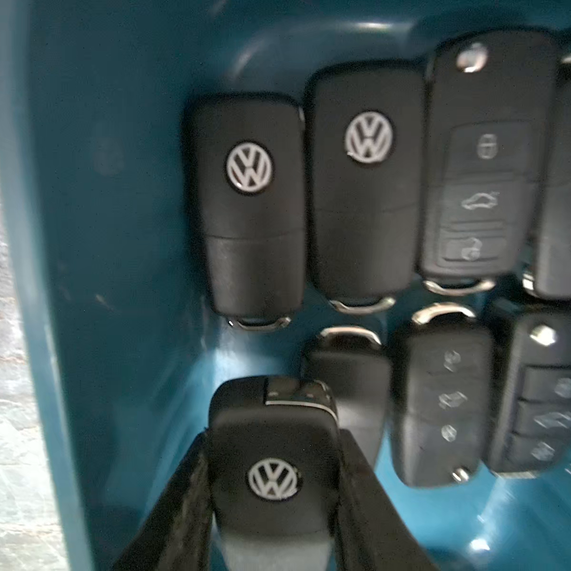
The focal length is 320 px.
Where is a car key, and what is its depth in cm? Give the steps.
Pixel: (275, 474)
Opposite edges: (210, 472), (338, 472)
Size in pixels = 338 - 210 = 128 px
True size ≈ 3.1 cm
Distance from the camera = focal length × true size / size in pixels = 320 × 3.1 / 128 = 7.8 cm
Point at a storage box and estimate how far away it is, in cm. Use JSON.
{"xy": [124, 248], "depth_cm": 6.7}
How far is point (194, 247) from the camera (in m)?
0.101
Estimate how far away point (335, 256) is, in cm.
9.7
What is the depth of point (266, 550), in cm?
8.4
